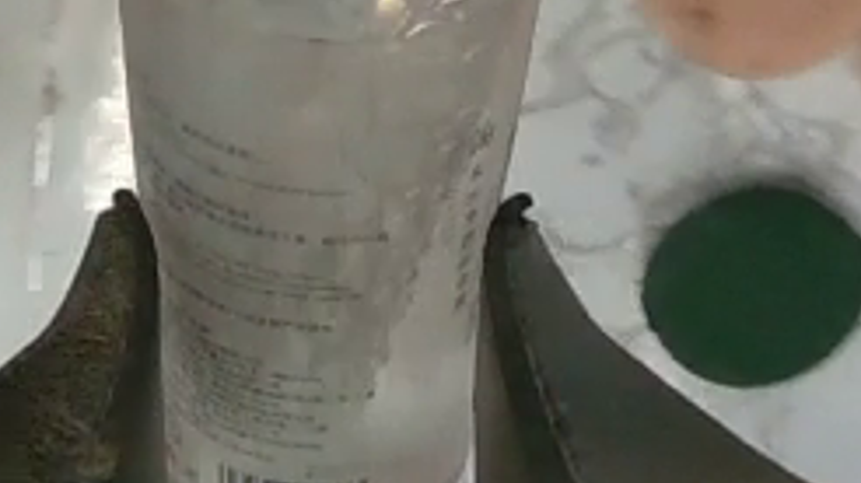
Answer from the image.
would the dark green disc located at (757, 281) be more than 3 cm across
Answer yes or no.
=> yes
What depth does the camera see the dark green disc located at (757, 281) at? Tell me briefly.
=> Looking through the camera, the dark green disc located at (757, 281) is about 12.5 in away.
